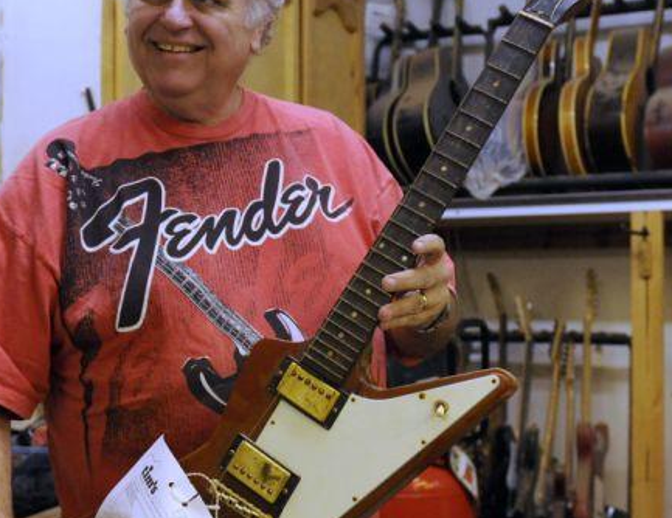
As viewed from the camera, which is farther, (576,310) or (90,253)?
(576,310)

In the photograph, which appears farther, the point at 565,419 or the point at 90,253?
the point at 565,419

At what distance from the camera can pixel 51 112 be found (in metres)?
2.30

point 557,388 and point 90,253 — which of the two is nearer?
point 90,253

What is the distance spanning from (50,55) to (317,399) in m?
1.51

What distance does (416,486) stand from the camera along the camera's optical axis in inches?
95.5

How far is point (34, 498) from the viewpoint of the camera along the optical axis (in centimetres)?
170

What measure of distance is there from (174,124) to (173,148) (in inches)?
1.4

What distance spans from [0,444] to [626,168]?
6.70 feet

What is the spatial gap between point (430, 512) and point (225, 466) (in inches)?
55.4

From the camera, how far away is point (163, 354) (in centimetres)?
117

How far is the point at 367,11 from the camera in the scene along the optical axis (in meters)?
3.51

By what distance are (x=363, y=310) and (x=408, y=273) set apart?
0.21 ft

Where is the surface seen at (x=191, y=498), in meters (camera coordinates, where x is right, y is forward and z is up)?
(-0.15, 1.04, -0.25)

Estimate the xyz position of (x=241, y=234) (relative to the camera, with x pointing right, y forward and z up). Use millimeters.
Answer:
(-114, 1221, 29)

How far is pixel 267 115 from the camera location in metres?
1.34

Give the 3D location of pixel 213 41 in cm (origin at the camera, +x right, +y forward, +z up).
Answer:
(-15, 124, 26)

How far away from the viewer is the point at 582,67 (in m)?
2.89

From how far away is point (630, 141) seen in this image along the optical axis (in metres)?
2.71

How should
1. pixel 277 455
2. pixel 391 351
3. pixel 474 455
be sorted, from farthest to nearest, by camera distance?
1. pixel 474 455
2. pixel 391 351
3. pixel 277 455

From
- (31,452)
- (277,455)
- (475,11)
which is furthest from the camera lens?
(475,11)

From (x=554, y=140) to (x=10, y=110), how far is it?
144 cm

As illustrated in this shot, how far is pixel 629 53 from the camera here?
2867 mm
